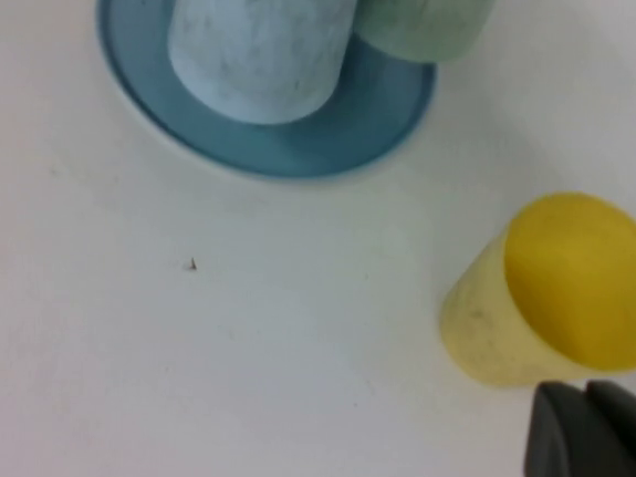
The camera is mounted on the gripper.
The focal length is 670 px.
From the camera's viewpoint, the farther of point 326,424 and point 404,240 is point 404,240.
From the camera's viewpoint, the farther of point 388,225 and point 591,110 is point 591,110.
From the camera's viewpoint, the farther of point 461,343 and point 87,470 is point 461,343.
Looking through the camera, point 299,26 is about 274 mm away.
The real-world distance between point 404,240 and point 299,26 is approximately 135 mm.
